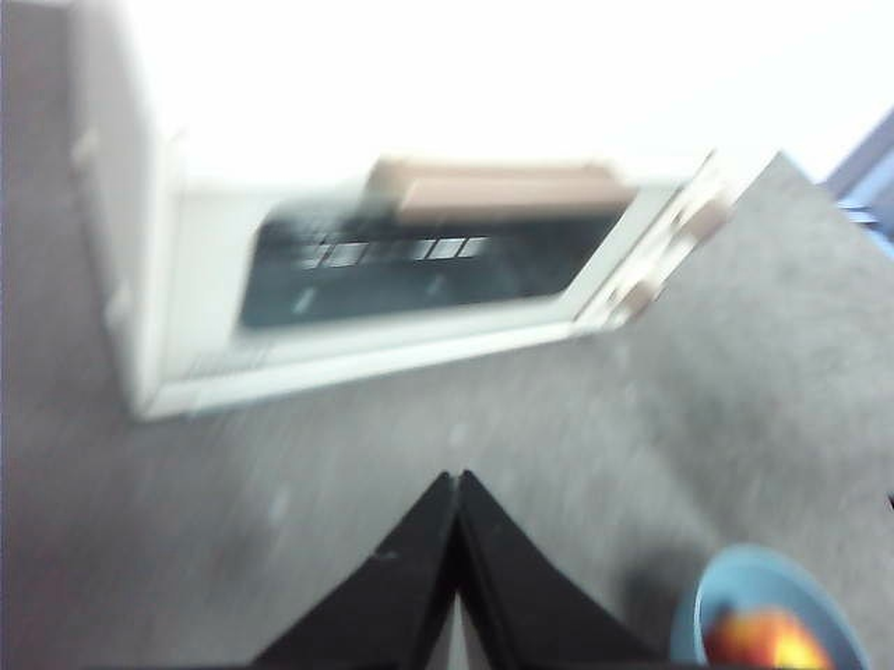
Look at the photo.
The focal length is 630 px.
Out of the apple @ 768,638 and the cream Toshiba oven @ 266,90, the TCP is closer to the cream Toshiba oven.
Straight-line range from the fingertips to the blue bowl @ 746,578: 34.1 centimetres.
